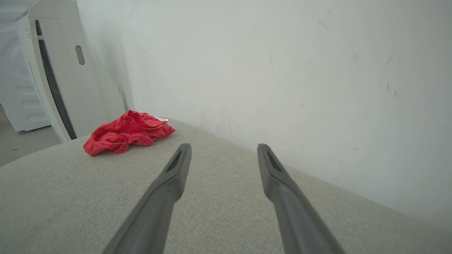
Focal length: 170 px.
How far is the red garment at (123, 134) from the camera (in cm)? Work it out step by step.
Actual span ≈ 18.1 cm
Edges: (88, 153), (156, 118)
Span in pixels = √((156 − 88)² + (153 − 118)²) = 76 px
Distance from the camera = focal length × actual span ÷ span in pixels = 170 × 18.1 ÷ 76 = 40.5 cm
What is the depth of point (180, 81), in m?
0.761
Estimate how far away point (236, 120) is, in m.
0.652
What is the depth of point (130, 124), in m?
0.418
